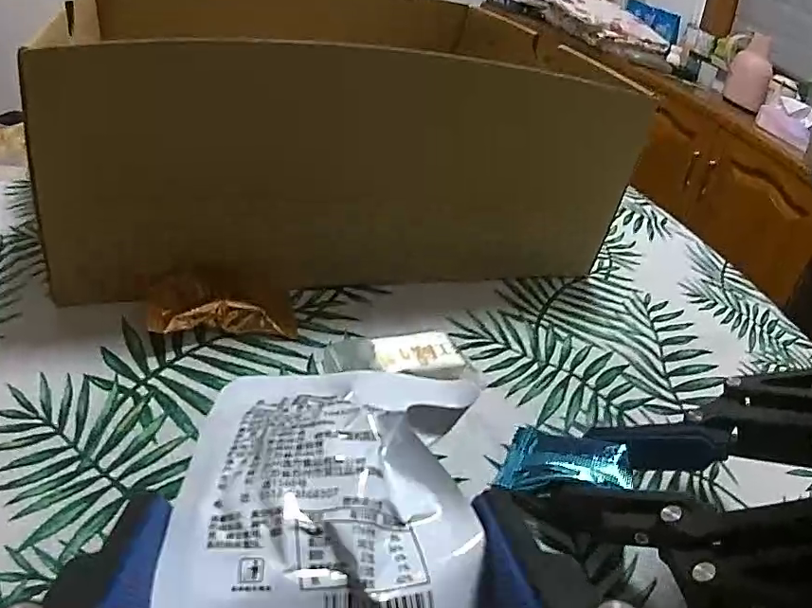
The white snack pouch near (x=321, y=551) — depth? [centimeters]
It's roughly 11 cm from the lens.
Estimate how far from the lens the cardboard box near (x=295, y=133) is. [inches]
9 in or so.
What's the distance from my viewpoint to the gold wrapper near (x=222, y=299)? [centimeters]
About 25 cm.
